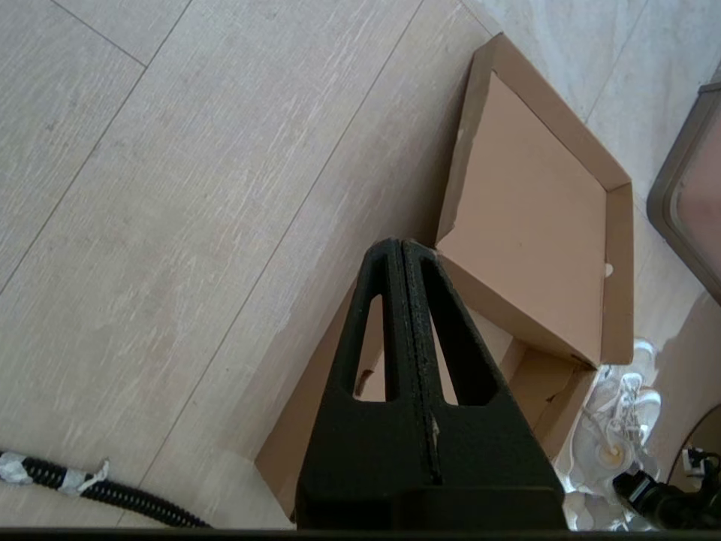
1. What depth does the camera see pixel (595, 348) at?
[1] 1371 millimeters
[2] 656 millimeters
[2] 656 millimeters
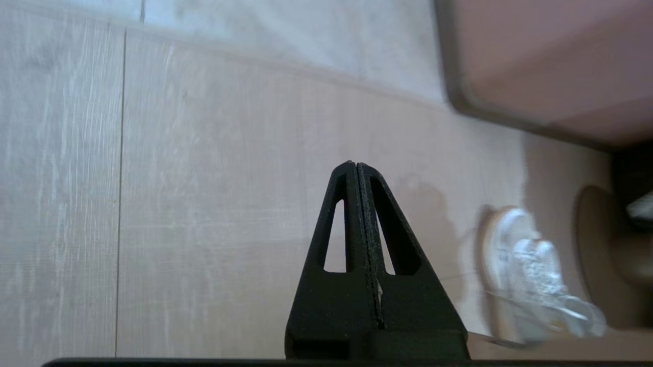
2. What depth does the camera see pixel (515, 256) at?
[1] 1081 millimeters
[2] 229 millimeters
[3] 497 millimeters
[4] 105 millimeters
[3] 497 millimeters
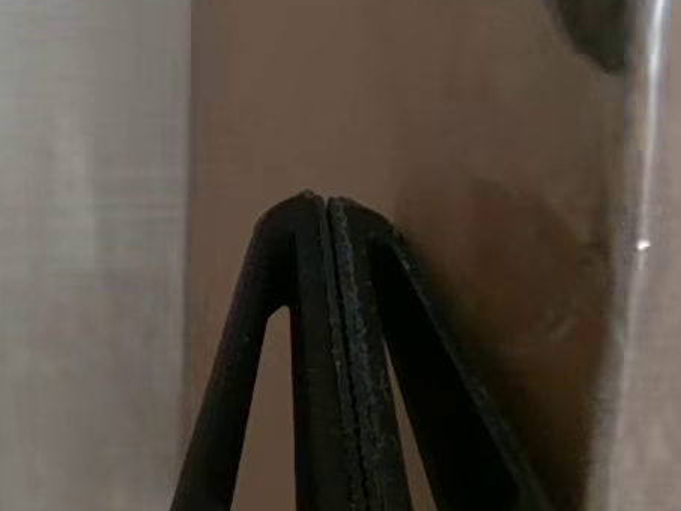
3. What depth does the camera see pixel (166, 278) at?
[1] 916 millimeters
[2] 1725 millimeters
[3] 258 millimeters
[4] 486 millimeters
[3] 258 millimeters
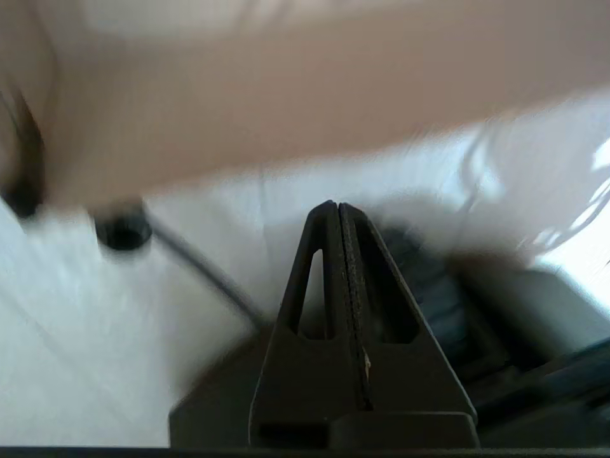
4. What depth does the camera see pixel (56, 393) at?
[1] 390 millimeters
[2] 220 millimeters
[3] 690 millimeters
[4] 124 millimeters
[1] 390 millimeters
